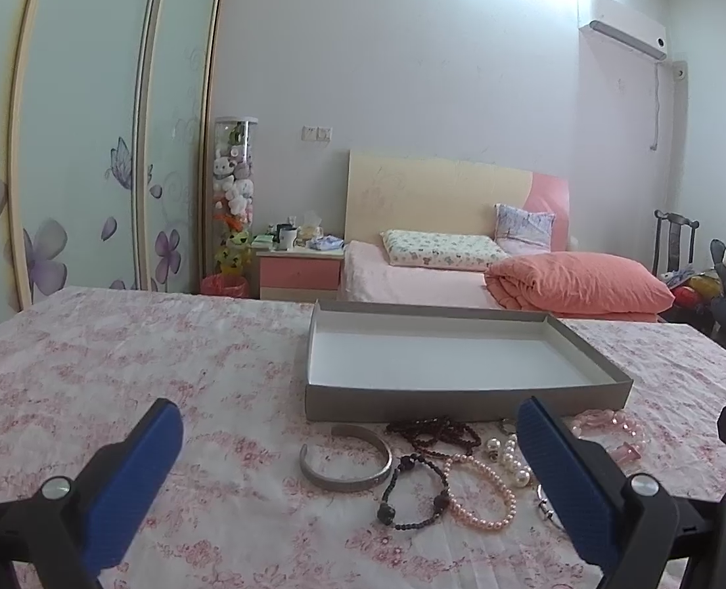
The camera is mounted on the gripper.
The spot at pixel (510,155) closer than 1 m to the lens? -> no
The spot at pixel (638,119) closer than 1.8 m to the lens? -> no
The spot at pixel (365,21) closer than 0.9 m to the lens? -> no
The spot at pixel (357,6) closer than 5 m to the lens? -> yes
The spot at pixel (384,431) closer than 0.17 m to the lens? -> no
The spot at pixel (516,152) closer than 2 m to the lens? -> no
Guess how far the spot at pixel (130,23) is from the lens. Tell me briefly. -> Relative to the camera, the spot at pixel (130,23) sits at a depth of 1.10 m.
